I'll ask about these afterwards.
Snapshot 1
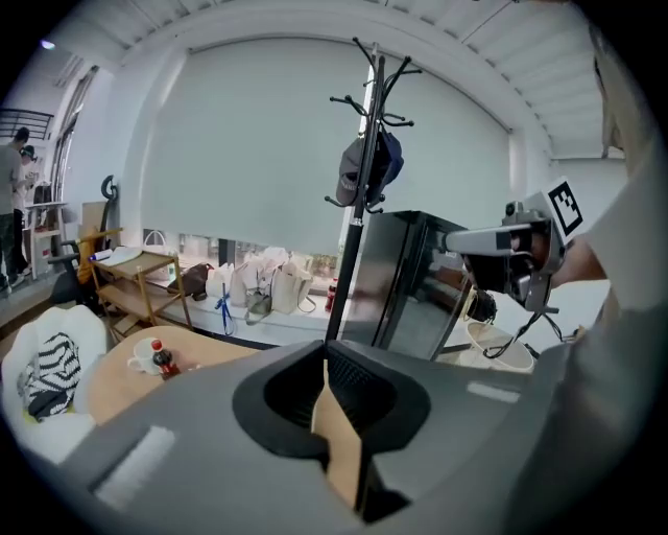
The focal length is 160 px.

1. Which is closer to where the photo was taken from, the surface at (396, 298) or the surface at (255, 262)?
The surface at (396, 298).
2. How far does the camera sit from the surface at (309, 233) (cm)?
101.6 centimetres.
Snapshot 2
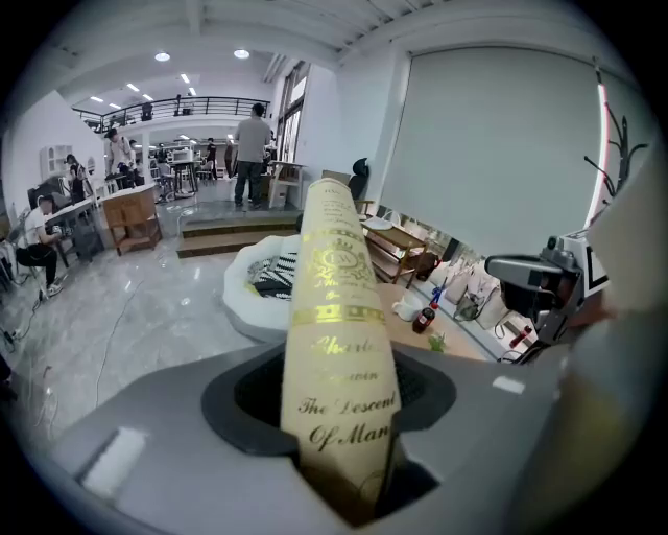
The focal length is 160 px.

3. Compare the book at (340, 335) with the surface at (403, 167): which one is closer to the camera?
The book at (340, 335).
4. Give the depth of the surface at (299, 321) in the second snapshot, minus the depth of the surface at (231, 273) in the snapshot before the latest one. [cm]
-80.1 centimetres.
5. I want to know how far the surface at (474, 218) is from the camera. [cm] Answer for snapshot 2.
91.5 centimetres.
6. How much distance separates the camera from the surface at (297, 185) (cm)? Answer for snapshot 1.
92.4 centimetres.
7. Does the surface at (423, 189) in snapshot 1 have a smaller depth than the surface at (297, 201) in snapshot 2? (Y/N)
Y.
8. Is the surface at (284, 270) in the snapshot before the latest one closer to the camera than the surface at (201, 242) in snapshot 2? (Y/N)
Y.
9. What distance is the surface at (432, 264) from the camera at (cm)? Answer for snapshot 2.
112.2 centimetres.
